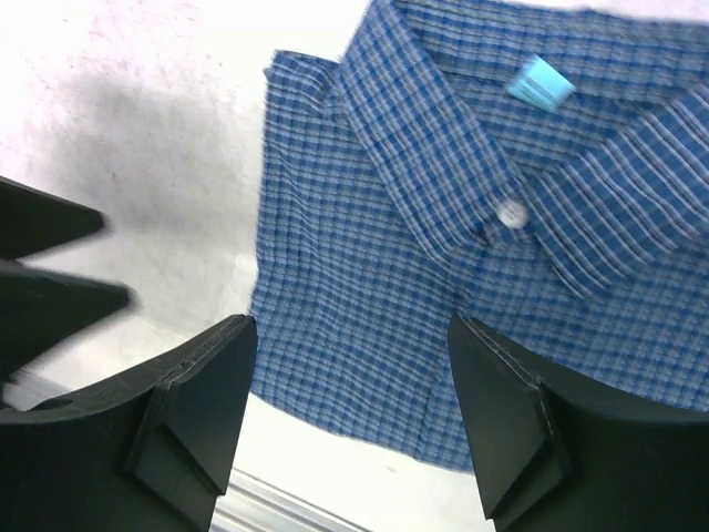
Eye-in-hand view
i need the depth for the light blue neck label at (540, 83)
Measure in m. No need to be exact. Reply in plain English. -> Measured from the camera, the light blue neck label at (540, 83) is 0.18 m away.
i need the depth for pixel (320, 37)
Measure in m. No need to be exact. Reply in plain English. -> From the viewpoint of this photo, pixel (320, 37) is 0.23 m away.
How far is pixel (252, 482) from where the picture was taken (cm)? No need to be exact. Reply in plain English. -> The depth of pixel (252, 482) is 32 cm.
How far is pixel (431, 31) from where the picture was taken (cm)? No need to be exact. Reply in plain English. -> Measured from the camera, pixel (431, 31) is 19 cm away.
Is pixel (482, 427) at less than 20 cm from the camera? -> yes
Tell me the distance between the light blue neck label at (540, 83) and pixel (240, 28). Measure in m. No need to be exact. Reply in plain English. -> The distance separating the light blue neck label at (540, 83) and pixel (240, 28) is roughly 0.16 m.
